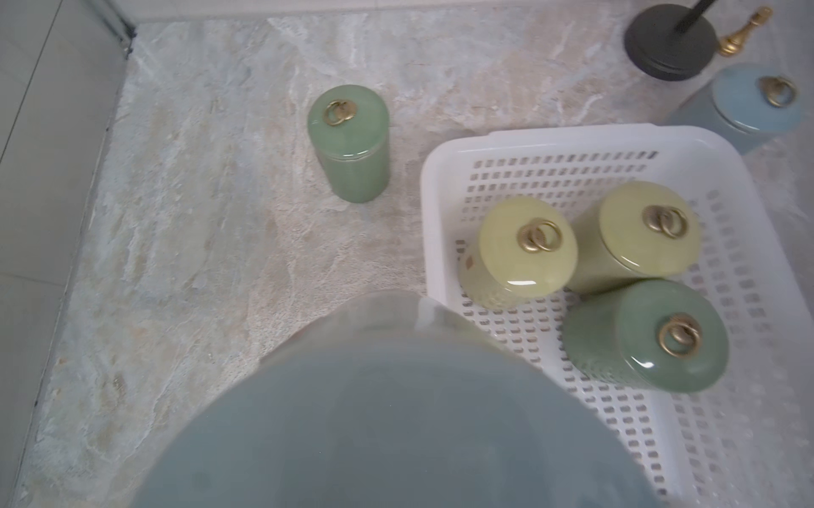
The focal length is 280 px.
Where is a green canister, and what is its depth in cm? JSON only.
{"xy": [349, 117], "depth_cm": 25.9}
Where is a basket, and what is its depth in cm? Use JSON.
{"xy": [719, 445], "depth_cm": 24.8}
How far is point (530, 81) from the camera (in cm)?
37.9
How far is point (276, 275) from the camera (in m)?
0.317
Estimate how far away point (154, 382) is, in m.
0.291
